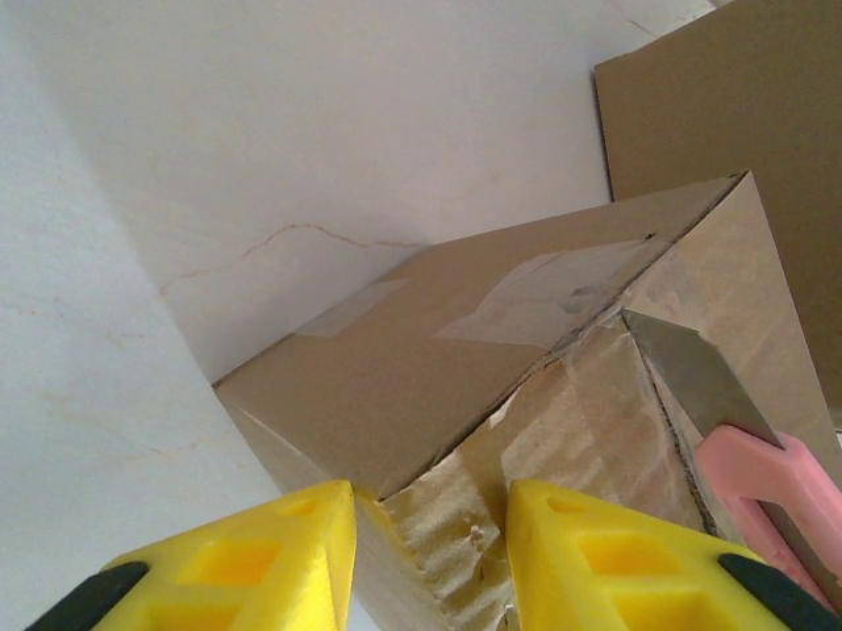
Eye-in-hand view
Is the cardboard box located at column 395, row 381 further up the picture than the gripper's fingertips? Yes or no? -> yes
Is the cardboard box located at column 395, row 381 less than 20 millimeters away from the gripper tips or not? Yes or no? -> no
